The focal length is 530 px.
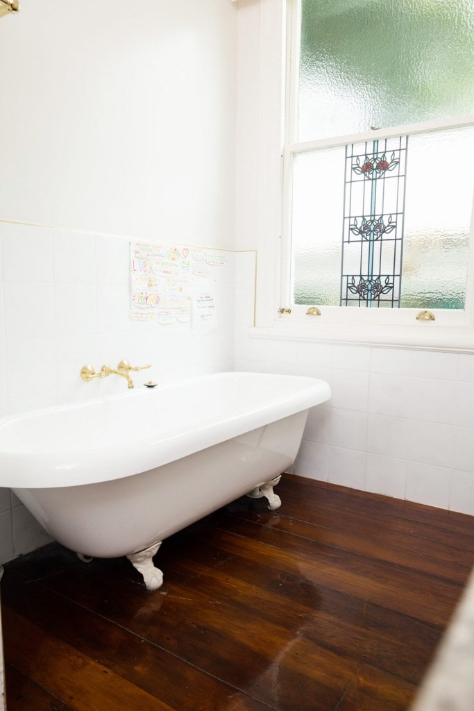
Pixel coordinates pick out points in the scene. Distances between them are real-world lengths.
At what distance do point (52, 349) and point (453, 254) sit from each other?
1.91 metres

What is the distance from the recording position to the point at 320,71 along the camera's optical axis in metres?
2.92

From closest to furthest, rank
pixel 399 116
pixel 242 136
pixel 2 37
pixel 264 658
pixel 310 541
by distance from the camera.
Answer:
pixel 264 658, pixel 2 37, pixel 310 541, pixel 399 116, pixel 242 136

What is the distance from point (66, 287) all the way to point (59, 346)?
9.6 inches

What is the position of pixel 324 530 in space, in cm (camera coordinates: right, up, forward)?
(39, -78, 236)

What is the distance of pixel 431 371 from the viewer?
2.59 meters

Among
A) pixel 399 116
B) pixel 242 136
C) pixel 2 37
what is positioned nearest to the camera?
pixel 2 37

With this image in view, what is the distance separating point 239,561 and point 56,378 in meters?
1.04

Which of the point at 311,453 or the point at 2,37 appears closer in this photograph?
the point at 2,37

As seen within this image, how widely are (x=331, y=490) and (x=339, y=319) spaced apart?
3.06ft

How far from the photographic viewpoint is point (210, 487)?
2.01 metres

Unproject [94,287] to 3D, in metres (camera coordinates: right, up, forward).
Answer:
(-0.62, 0.30, 2.30)

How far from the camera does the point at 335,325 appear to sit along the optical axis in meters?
2.94

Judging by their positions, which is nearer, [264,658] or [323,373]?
[264,658]

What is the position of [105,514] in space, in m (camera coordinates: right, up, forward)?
(-0.41, -0.50, 1.65)

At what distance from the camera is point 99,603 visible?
178 centimetres

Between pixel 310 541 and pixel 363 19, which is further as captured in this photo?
pixel 363 19

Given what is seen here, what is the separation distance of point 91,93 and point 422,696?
8.08ft

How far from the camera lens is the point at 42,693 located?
1.39m

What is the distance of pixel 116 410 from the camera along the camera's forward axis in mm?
2281

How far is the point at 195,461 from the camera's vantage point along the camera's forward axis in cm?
188

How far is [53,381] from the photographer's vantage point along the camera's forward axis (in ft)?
7.08

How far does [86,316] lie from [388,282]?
5.04 feet
